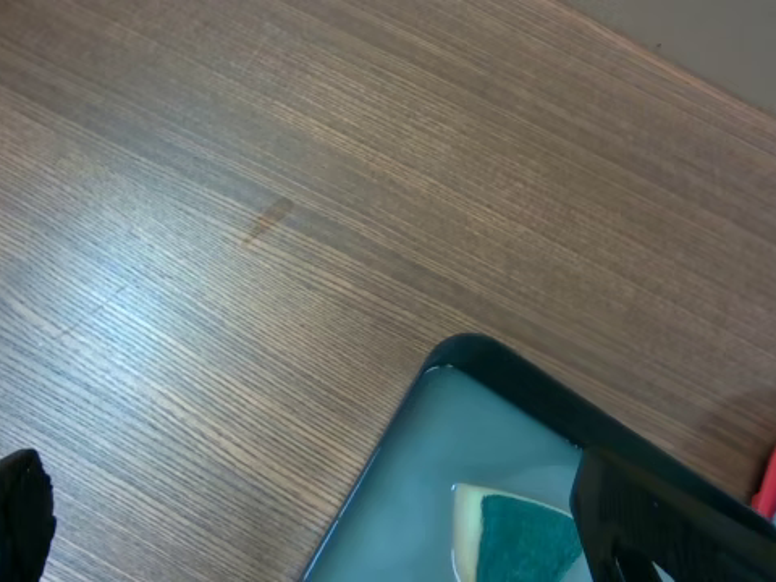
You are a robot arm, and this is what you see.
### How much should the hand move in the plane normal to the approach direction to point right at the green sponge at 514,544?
Move 8.8 cm right and 12.5 cm down.

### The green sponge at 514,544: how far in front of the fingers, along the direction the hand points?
That'd be 8.4 cm.

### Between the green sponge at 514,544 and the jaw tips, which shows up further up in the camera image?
The jaw tips are further up in the camera image.

